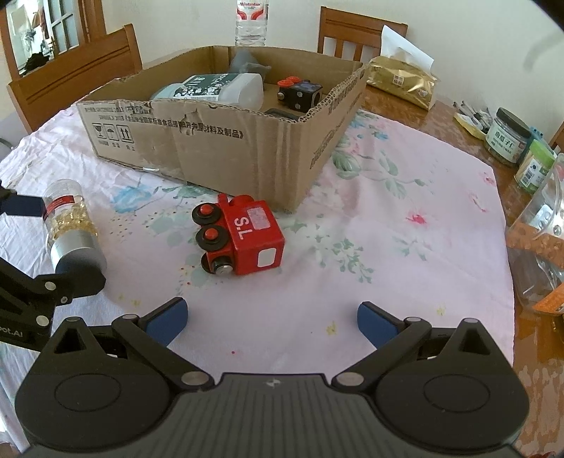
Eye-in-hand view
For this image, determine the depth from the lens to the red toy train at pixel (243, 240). 14.8 cm.
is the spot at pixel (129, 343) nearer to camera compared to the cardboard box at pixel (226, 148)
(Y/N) Y.
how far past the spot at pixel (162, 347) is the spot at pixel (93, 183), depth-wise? 15.2 cm.
